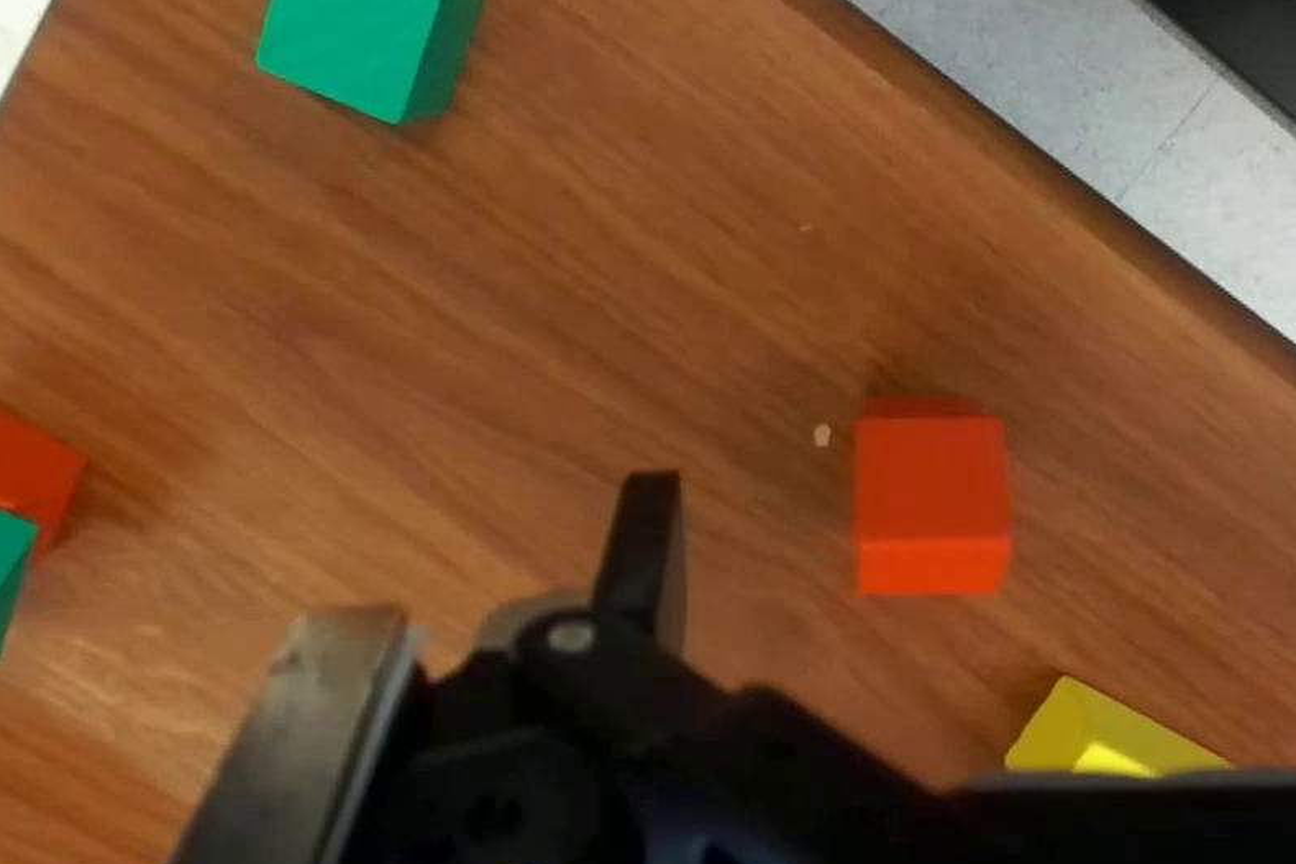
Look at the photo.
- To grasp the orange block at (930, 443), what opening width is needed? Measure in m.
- 0.03 m
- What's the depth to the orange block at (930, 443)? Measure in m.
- 0.24 m
